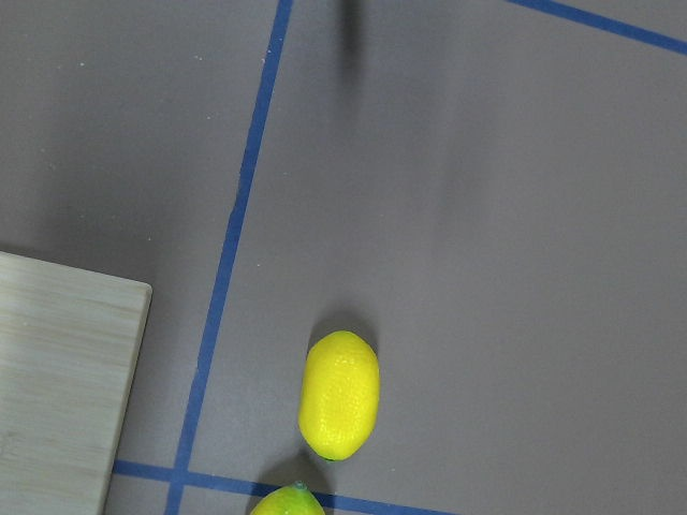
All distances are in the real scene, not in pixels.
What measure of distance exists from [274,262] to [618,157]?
27.5cm

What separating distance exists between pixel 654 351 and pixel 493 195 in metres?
0.179

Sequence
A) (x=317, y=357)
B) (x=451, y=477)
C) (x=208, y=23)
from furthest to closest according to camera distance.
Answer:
(x=451, y=477) > (x=208, y=23) > (x=317, y=357)

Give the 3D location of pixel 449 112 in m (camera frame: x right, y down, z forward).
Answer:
(0.078, -0.106, 0.365)

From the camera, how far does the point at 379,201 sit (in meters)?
0.361

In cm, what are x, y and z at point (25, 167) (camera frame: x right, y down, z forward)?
(-21.5, -5.9, 33.4)

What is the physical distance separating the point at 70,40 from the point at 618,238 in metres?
0.422

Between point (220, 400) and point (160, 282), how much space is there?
9.3cm

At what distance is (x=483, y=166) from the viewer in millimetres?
369

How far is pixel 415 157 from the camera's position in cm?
36.3

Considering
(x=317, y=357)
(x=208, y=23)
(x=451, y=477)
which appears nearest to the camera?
(x=317, y=357)

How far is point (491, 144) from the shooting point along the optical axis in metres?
0.369

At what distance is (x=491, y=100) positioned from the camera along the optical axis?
14.50 inches

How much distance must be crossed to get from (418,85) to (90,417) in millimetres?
322

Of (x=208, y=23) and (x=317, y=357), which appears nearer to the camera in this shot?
(x=317, y=357)

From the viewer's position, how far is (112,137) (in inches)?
13.36

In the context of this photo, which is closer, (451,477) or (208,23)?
(208,23)

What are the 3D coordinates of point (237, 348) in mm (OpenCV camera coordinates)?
(-75, 66, 351)

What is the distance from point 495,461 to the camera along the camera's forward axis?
0.372m

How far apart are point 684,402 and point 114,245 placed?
1.469 ft

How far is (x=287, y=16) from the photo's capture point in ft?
1.149

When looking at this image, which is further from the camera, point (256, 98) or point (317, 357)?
point (256, 98)

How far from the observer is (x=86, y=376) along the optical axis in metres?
0.324
